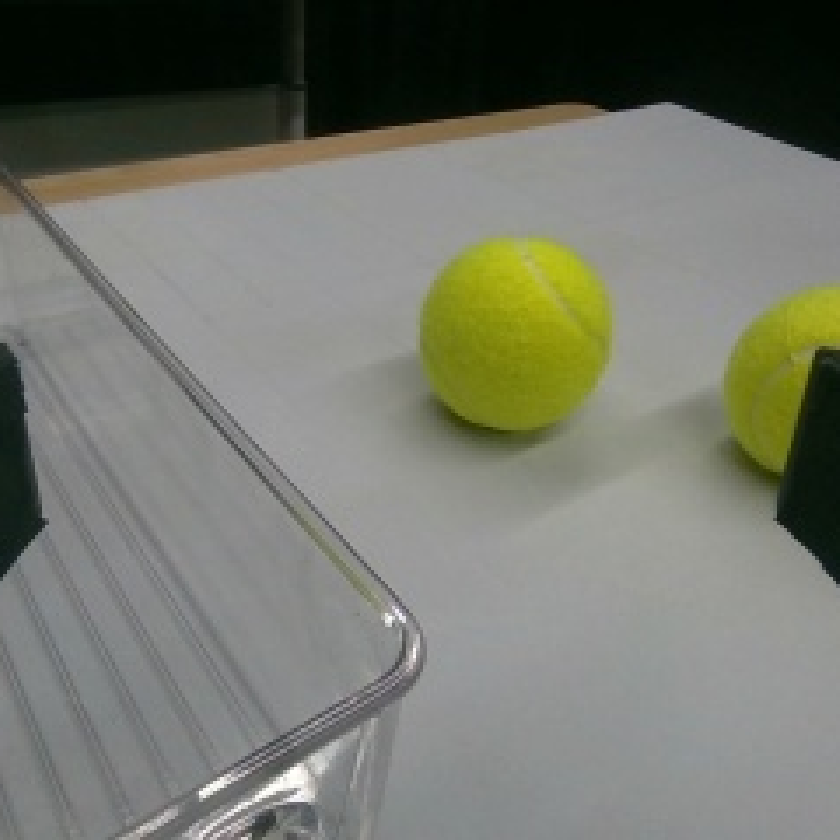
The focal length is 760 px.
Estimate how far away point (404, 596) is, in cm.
21.0
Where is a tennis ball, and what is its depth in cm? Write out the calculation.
Pixel: (516, 313)
Endpoints: (421, 334), (610, 334)
Apparent span = 610 - 421 = 189 px
Real span: about 6.1 cm
Distance from the camera = focal length * real span / apparent span = 760 * 6.1 / 189 = 24.5 cm
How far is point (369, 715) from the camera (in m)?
0.102
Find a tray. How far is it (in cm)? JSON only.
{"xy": [159, 701], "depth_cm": 17.8}
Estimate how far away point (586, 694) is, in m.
0.188
